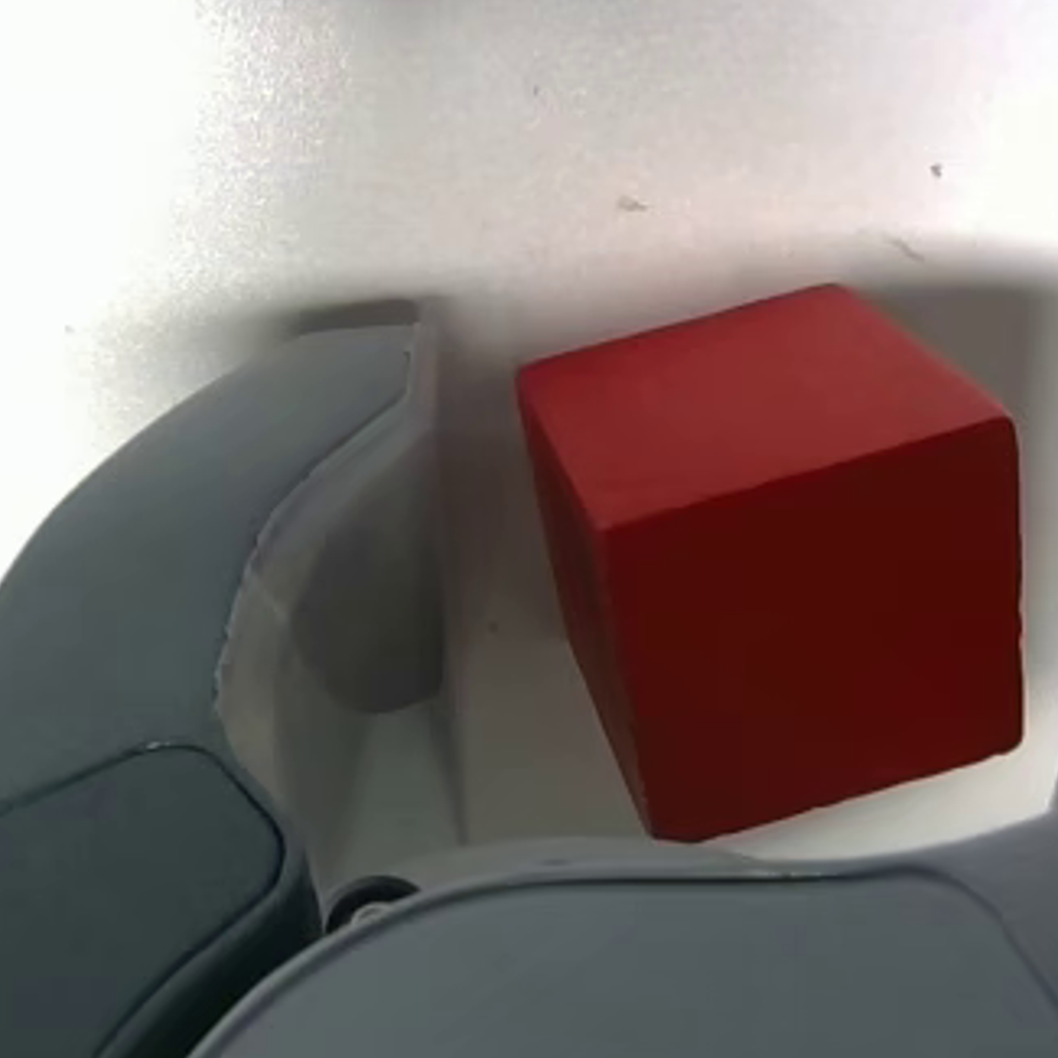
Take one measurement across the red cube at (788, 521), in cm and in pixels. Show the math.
Physical size ≈ 5.4 cm
Opposite edges: (732, 312), (862, 792)
Size in the image = sqrt((862 - 732)^2 + (792 - 312)^2) = 497 px
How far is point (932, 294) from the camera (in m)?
0.153
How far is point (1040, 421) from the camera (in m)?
0.162
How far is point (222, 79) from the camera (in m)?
0.132
